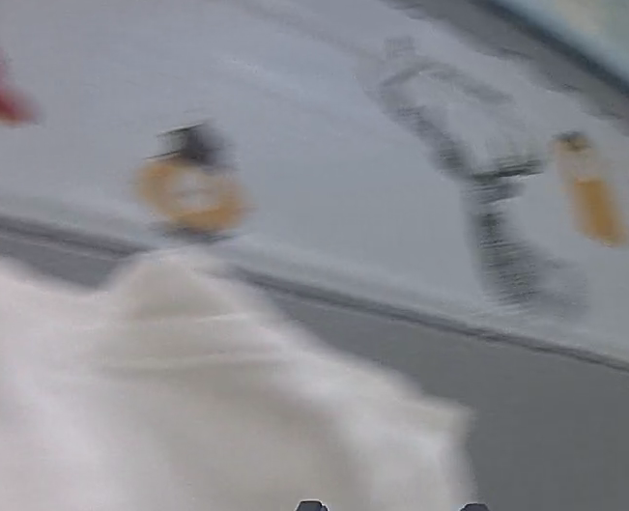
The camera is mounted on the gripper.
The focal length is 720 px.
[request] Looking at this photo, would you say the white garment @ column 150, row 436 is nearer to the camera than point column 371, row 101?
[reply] Yes
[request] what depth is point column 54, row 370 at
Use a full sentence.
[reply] The z-distance from the camera to point column 54, row 370 is 0.230 meters.
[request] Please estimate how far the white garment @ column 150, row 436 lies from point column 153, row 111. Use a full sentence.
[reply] Point column 153, row 111 lies at a distance from the white garment @ column 150, row 436 of about 0.203 meters.
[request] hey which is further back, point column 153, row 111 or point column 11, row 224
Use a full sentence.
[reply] For point column 153, row 111 versus point column 11, row 224, the deeper object is point column 153, row 111.
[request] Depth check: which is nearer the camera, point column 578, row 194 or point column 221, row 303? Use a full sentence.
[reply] Of point column 578, row 194 and point column 221, row 303, the one in front from the camera's view is point column 221, row 303.
